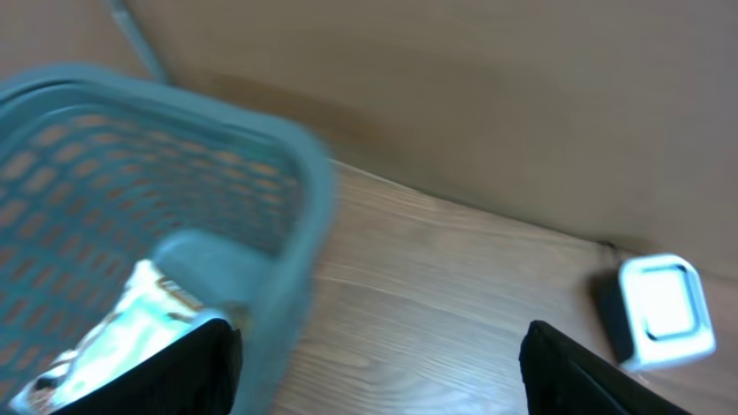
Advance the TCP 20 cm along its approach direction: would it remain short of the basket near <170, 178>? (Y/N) Y.
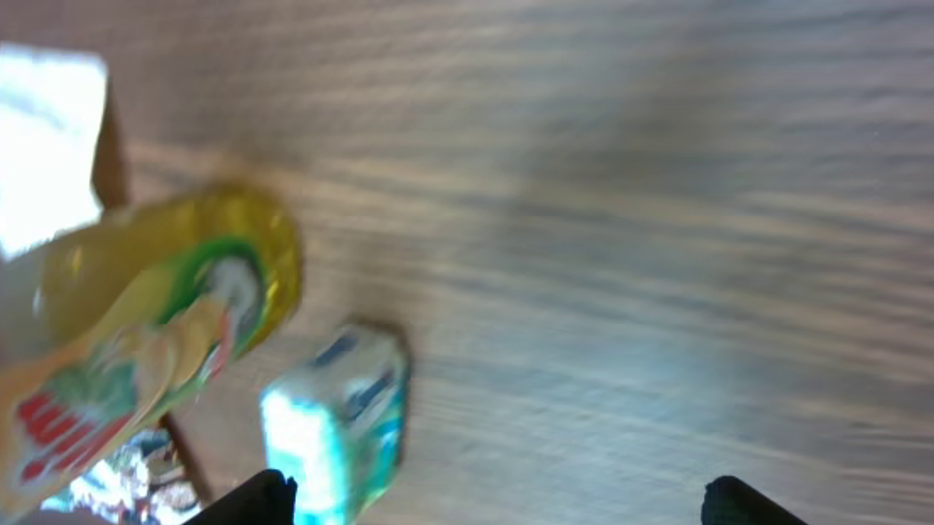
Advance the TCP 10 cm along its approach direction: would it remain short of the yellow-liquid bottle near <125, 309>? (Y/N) N.
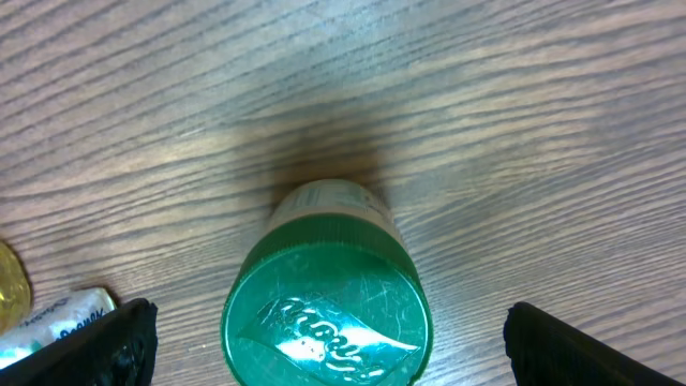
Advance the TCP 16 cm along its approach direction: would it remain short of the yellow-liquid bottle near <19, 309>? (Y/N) N.
